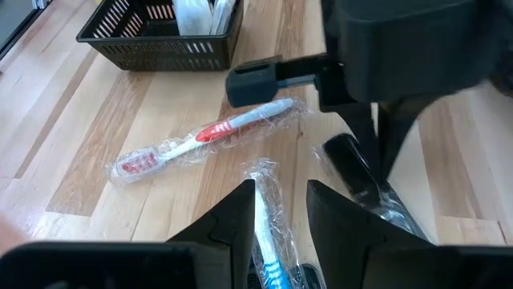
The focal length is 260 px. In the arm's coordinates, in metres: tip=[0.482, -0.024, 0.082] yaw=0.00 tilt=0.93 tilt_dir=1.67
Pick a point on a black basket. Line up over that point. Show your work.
Black basket: pixel (163, 40)
Spot straight below the gripper: (287, 237)
Offset right in the image ≈ -0.101 m
Offset up in the image ≈ 0.163 m
Image right, in the arm's axes = (cos(yaw), sin(yaw)) = (cos(0.00), sin(0.00)) = (1.000, 0.000)
Image up, in the arm's axes = (-sin(yaw), cos(yaw)) = (0.000, 1.000)
Move = offset right × image right + offset up × image up = -0.101 × (1.000, 0.000) + 0.163 × (0.000, 1.000) = (-0.101, 0.163) m
Goal = tip + move = (0.482, -0.024) + (-0.101, 0.163) = (0.381, 0.139) m
Distance to move = √((-0.101)² + 0.163²) = 0.192 m
Lined up already (within 0.02 m)? 0.192 ≥ 0.02, so no
